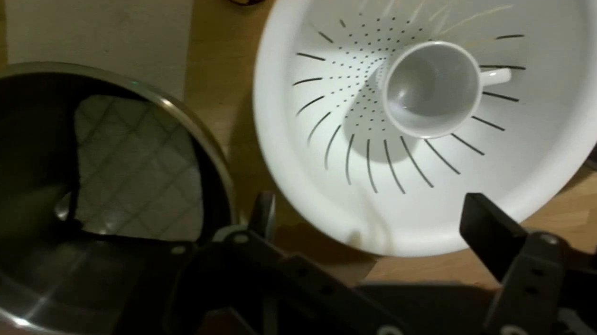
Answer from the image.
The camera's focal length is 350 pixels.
Where along the depth axis is the white mug located at (431, 86), counting from the camera, in cm? A rough figure will do. Number only.

38

Work out how far the handle located at (498, 77) is from the camera's viewpoint. Use cm. A rough figure will do. Number only.

31

Check whether the distance from the camera to the spot at (36, 249) exceeds 50 centimetres.

No

